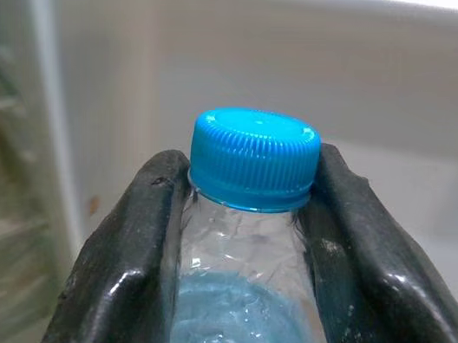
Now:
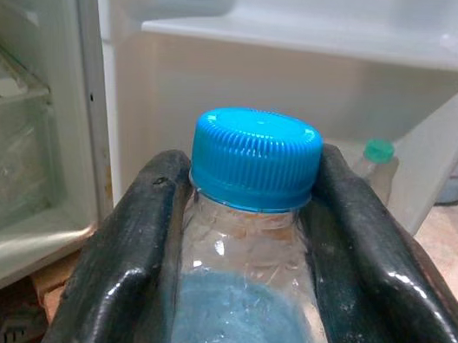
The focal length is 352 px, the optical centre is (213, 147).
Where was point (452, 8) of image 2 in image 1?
out of view
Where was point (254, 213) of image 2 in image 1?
moved
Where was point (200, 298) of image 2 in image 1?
moved
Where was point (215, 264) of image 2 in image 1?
moved
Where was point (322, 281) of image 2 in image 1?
on the gripper
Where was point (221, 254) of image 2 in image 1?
moved
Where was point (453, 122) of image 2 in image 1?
out of view
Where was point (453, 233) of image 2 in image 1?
out of view
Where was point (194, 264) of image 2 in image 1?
moved
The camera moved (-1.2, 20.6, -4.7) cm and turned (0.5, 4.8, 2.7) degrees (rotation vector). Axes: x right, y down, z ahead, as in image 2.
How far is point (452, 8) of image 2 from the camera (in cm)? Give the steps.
In image 1: out of view, so can't triangulate
Depth ≈ 31.6 cm
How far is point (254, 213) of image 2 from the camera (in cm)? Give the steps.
In image 1: it moved, so can't triangulate
Depth ≈ 7.8 cm
